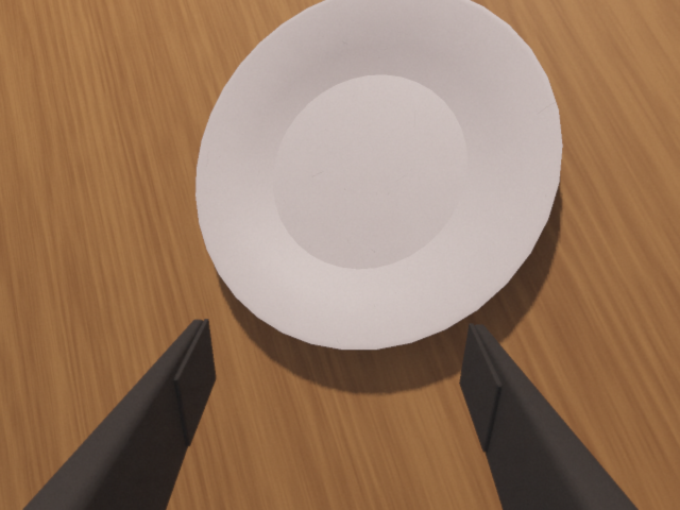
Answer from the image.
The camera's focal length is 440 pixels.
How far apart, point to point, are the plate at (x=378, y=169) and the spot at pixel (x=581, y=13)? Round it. 15 centimeters
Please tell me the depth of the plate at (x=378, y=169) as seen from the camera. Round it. 28 centimeters
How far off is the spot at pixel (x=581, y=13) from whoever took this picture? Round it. 26 centimeters
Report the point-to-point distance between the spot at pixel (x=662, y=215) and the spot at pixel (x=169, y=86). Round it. 35 centimeters
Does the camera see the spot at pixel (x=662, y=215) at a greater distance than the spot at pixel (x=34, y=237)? No
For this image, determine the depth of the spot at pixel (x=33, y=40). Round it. 41 centimeters
